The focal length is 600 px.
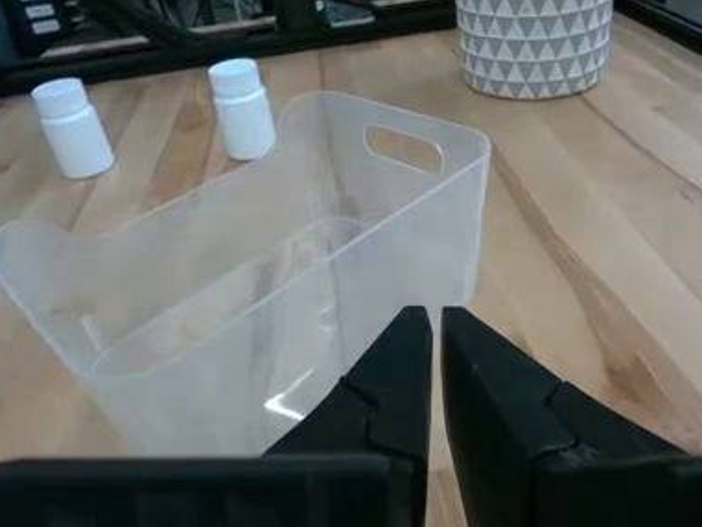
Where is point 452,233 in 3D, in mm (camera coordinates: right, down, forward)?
(48, -14, 280)

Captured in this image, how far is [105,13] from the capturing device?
27.47 inches

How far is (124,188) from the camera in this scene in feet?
1.54

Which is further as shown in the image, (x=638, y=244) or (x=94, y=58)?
(x=94, y=58)

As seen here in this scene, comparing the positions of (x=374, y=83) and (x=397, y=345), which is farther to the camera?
(x=374, y=83)

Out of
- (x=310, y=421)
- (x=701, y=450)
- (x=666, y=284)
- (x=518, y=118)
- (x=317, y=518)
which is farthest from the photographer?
(x=518, y=118)

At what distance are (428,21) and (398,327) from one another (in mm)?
675

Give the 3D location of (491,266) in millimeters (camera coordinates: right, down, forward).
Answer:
(77, 1, 328)

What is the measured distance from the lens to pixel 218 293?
0.34 m

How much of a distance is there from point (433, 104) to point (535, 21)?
0.355ft

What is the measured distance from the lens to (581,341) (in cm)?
27.4

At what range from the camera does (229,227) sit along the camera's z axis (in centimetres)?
35.5

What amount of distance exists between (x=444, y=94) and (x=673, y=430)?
0.38m

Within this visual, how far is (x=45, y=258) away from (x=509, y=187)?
0.27 m

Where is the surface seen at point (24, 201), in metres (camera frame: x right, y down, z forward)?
(-0.248, -0.048, 0.473)

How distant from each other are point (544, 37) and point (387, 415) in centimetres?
46.9

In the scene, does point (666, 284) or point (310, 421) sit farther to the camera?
point (666, 284)

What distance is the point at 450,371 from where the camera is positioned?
0.09 meters

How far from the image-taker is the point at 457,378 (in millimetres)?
90

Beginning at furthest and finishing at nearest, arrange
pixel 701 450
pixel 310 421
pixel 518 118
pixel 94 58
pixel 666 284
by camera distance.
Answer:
pixel 94 58, pixel 518 118, pixel 666 284, pixel 701 450, pixel 310 421

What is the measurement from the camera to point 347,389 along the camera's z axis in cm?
7.4

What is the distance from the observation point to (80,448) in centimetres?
27.0
